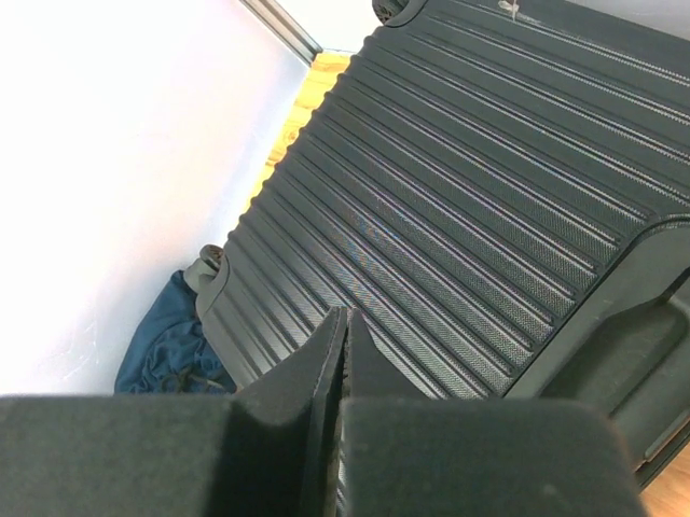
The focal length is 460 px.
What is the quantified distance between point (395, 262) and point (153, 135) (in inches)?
19.80

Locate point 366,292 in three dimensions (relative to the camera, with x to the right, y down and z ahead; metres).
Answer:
(0.016, 0.025, 0.342)

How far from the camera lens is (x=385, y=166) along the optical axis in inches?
14.33

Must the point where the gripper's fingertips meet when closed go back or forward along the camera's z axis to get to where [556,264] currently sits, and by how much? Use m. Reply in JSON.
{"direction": "forward", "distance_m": 0.123}

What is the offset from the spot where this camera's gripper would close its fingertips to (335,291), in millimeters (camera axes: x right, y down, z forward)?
(-7, 7, 208)

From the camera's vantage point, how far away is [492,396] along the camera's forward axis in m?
0.076

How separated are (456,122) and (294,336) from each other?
0.671 feet

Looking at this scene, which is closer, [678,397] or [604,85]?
[678,397]

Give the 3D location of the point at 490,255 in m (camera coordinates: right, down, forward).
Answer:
(0.094, -0.002, 0.297)

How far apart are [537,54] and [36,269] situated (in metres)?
0.664

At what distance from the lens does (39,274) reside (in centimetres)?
65.0

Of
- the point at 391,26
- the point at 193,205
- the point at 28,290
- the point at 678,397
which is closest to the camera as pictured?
the point at 678,397

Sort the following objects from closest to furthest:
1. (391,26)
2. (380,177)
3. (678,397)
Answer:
(678,397)
(380,177)
(391,26)

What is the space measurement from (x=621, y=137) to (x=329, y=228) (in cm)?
21.3

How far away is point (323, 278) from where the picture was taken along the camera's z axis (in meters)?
0.367

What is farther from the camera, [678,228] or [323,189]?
[323,189]

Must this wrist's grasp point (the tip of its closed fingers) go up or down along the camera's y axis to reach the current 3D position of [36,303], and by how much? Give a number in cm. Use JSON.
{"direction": "down", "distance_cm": 4.4}

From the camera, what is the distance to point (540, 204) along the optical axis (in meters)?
0.286

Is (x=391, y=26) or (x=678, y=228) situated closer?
(x=678, y=228)

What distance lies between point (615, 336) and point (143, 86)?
649mm

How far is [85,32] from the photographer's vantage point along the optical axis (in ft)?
1.905

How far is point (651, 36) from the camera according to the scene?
0.273 m

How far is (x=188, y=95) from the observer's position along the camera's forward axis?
0.696 metres

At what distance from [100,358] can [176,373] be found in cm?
16.3

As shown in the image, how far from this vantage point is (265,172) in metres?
0.794

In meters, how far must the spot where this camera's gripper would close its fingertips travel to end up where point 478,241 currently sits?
0.180

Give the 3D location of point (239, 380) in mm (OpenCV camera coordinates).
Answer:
(-19, 23, 87)
